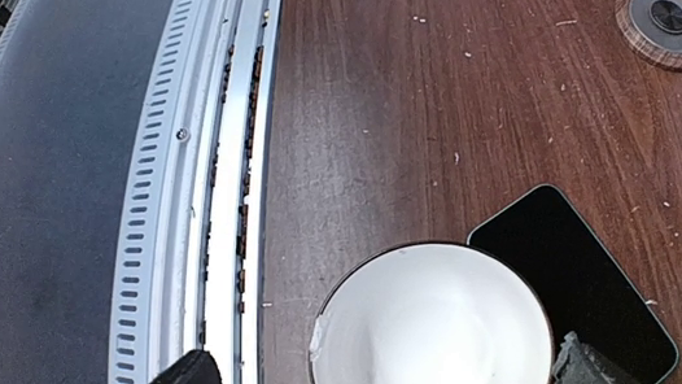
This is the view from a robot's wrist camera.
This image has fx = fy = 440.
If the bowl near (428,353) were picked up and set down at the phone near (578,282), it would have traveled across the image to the right.
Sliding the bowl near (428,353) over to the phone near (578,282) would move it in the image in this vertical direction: up.
